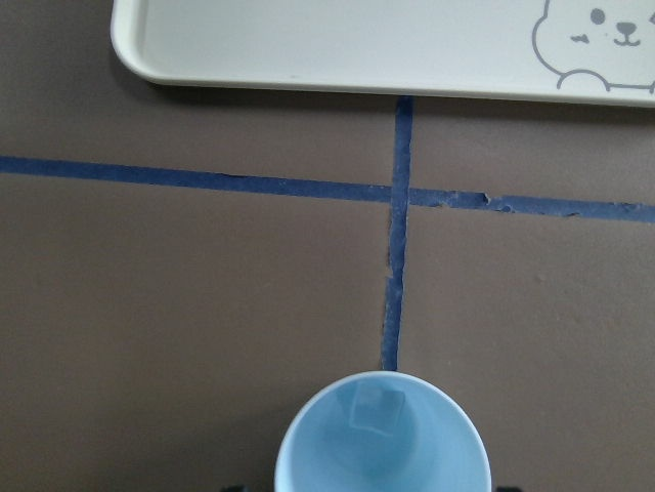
<question>How far away does the spot at (300, 374) sit from the point where this was shot? Report lengths in centimeters.</question>
<answer>25.4</answer>
<question>how far away is the spot at (156, 434) from the camera in this shot
Report lengths in centimeters.</question>
<answer>25.1</answer>
<question>Please verify whether the lens is less than 48 cm from the spot at (511, 167). Return a boolean.</question>
<answer>true</answer>
<question>How far back from the lens is the spot at (54, 475)? Report lengths in centimeters.</question>
<answer>24.8</answer>
<question>How far from the camera would you say the spot at (480, 336) is? Report lengths in centimeters.</question>
<answer>25.6</answer>
<question>From the camera's point of view, is the spot at (169, 359) more than 50 cm away? Return a boolean.</question>
<answer>false</answer>
<question>What distance separates the spot at (169, 359) from the spot at (511, 167)? Report lengths in centimeters.</question>
<answer>21.8</answer>
<question>Distance from camera to the spot at (155, 90): does it exceed 21 cm? Return a boolean.</question>
<answer>true</answer>
